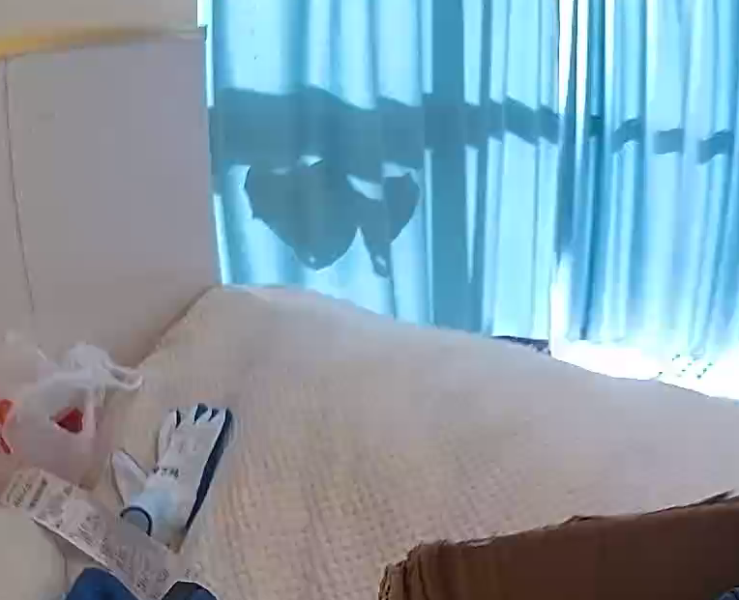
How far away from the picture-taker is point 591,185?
83.26 inches

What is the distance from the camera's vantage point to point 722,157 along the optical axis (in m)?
1.803

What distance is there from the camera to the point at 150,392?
0.682m

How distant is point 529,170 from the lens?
1.931 meters

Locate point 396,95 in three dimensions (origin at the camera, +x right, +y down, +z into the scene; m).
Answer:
(0.045, -0.449, 1.248)

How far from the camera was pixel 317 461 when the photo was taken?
1.727 ft

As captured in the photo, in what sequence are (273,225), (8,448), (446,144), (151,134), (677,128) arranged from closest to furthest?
(8,448), (151,134), (273,225), (446,144), (677,128)

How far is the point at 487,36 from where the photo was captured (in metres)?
1.514

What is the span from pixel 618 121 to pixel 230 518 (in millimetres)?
2039

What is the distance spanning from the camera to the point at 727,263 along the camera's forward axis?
73.26 inches

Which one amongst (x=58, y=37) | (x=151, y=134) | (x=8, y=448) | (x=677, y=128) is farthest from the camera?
(x=677, y=128)

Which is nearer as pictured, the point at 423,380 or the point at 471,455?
the point at 471,455

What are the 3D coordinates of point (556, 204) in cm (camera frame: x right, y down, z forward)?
(67.2, -36.9, 210.7)

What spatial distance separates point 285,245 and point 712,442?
85.7cm

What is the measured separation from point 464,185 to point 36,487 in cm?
125.4

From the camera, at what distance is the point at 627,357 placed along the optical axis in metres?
2.130

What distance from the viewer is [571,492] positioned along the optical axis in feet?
1.473

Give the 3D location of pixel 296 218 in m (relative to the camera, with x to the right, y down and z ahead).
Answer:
(-0.143, -0.160, 1.153)

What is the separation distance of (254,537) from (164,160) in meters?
0.584

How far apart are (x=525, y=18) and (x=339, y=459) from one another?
170.1cm

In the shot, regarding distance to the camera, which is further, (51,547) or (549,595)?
(51,547)

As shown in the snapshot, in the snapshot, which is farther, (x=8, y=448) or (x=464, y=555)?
(x=8, y=448)

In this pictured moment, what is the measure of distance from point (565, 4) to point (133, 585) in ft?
7.136
